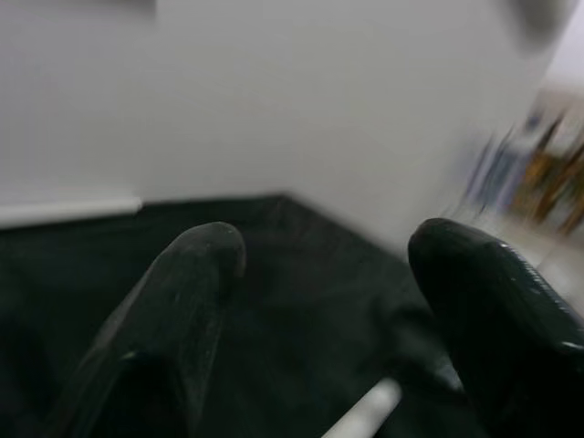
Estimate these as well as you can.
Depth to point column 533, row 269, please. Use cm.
Around 6.8 centimetres
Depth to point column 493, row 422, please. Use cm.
Around 6.8 centimetres
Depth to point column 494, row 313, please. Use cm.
Around 6.7 centimetres
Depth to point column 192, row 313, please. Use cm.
Around 6.2 centimetres
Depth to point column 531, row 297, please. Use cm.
Around 6.2 centimetres
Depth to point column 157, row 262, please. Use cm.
Around 7.2 centimetres
